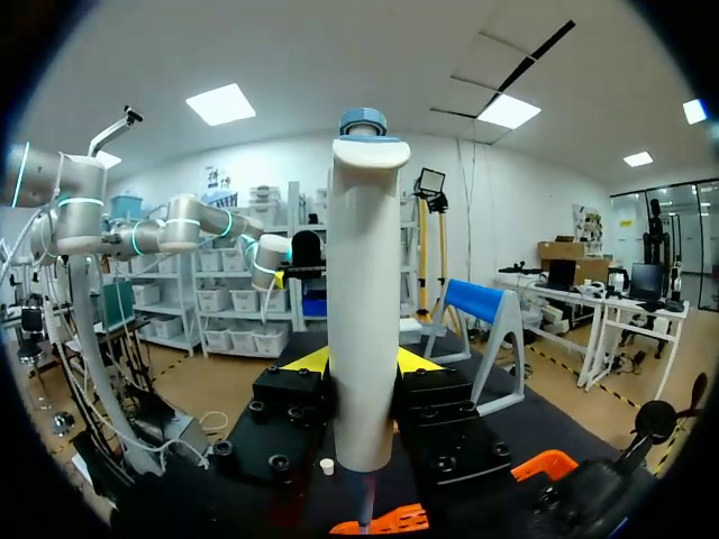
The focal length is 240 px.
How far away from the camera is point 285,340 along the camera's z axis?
227.8cm

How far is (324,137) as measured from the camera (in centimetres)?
262.6

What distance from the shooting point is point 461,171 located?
2745 millimetres

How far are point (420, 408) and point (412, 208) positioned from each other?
89.23 inches

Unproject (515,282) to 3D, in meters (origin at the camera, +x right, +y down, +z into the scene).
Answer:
(1.591, 0.203, 2.141)

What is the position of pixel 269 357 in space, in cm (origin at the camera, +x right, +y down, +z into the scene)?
(-104.1, 103.0, 229.6)

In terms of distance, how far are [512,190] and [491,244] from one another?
36.14 inches

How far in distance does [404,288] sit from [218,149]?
3.090 meters

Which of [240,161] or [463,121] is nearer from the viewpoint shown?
[463,121]

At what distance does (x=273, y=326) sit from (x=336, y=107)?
2443mm

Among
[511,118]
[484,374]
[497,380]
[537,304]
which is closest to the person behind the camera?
[484,374]

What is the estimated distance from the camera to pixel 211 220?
695mm

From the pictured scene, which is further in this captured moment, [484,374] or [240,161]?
[240,161]

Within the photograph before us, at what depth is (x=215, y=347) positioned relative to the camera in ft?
6.878

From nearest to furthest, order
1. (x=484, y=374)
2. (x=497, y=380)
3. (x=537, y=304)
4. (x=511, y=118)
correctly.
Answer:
(x=484, y=374)
(x=497, y=380)
(x=511, y=118)
(x=537, y=304)

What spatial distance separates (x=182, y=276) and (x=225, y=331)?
91.6 cm

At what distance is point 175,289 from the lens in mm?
2511

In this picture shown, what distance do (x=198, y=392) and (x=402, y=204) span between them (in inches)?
100.20

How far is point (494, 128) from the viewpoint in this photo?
2.326 meters

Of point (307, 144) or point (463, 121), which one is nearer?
point (463, 121)

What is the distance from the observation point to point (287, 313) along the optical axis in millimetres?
2202

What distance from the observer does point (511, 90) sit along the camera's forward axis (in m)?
1.502

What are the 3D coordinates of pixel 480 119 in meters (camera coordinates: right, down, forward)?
(1.358, -1.686, 2.169)
